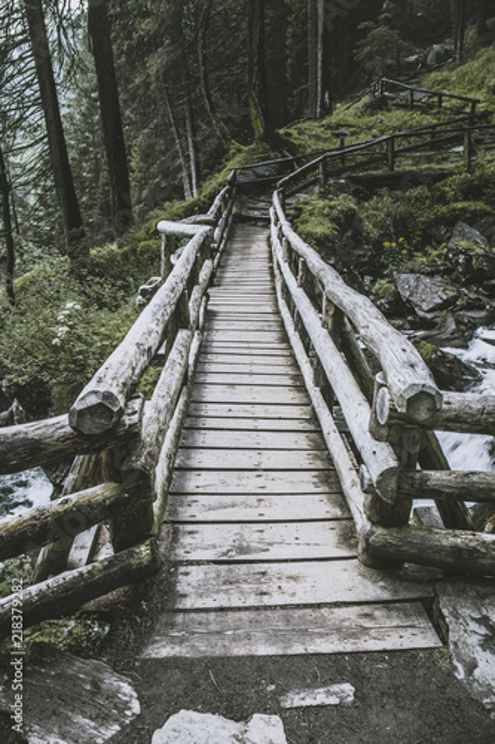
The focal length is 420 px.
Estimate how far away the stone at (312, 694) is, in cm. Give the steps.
Opposite edges: (279, 699), (355, 692)
Actual size: about 36.4 cm
Size in pixels = sqrt((355 - 279)^2 + (699 - 692)^2) = 76 px
Distance = focal length * actual size / size in pixels = 420 * 36.4 / 76 = 201.2 cm
